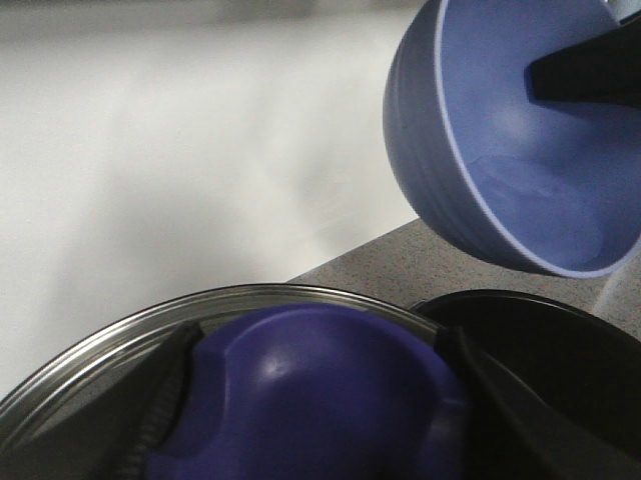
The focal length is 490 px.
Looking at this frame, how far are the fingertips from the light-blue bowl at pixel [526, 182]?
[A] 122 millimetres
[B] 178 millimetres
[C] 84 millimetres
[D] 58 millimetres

[B] 178 millimetres

